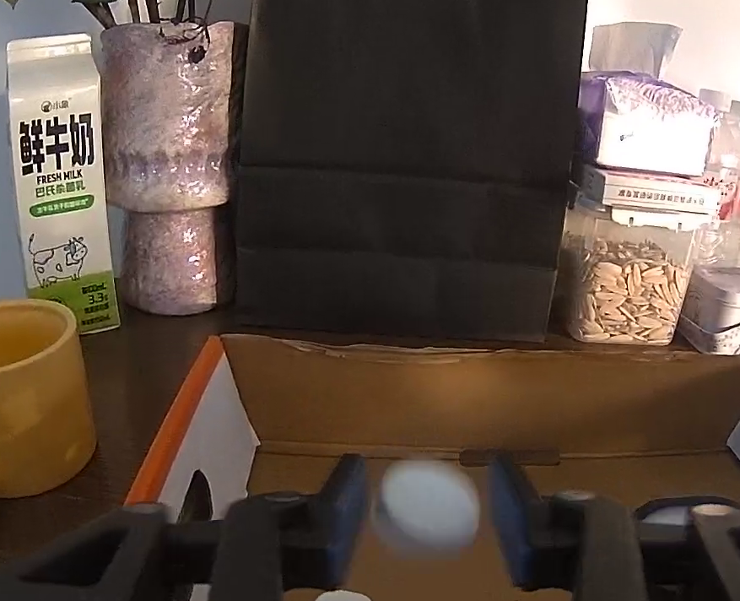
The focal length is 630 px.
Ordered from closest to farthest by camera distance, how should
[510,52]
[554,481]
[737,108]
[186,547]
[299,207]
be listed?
[186,547] < [554,481] < [510,52] < [299,207] < [737,108]

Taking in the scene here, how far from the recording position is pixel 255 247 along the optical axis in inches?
19.42

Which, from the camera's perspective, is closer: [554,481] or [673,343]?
[554,481]

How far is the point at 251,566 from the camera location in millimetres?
78

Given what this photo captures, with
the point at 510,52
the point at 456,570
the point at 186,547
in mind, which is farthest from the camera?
the point at 510,52

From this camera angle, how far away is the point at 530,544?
0.315 feet

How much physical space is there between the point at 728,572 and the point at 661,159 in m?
0.427

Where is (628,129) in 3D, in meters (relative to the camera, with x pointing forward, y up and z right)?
(0.423, 0.127, 0.187)

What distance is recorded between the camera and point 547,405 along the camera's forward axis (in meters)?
0.334

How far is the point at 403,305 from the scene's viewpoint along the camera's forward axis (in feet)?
1.650

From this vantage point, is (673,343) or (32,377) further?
(673,343)

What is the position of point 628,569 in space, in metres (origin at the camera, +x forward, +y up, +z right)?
(0.074, -0.036, 0.034)

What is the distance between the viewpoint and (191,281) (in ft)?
1.679

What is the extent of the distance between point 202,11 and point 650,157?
0.396m

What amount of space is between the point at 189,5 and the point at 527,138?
0.274 metres

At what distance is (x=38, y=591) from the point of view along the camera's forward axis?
0.218 feet

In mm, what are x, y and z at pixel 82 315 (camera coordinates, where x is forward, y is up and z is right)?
(467, -11, -230)

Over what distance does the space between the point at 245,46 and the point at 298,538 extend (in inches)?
17.96

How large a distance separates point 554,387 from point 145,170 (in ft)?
1.105

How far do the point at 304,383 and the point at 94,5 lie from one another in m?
0.343

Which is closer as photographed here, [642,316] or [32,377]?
[32,377]

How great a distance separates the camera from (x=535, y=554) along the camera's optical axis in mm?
95

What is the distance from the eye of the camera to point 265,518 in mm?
93
